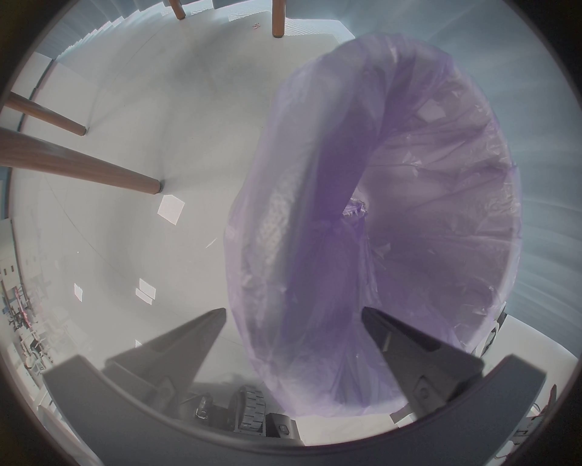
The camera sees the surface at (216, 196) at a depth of 0.247 metres.
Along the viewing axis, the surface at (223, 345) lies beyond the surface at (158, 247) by 0.054 metres.
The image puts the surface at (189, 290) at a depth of 0.269 metres.
